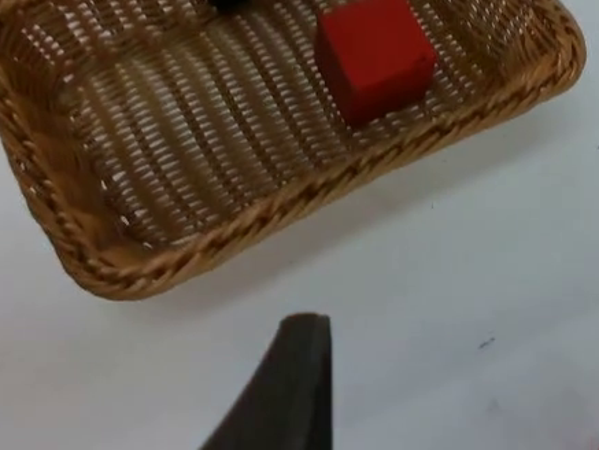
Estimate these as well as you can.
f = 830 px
Q1. Which horizontal direction in the frame leads the basket seen at x=170, y=128 to the red block seen at x=374, y=52?
A1. Right.

Q2. Suppose the fingers open to 10cm. Is the red block seen at x=374, y=52 narrow enough to slip between them? True or false?
A2. True.

Q3. With respect to the basket seen at x=170, y=128, does the red block seen at x=374, y=52 appear down or up in the frame?
A3. Up.

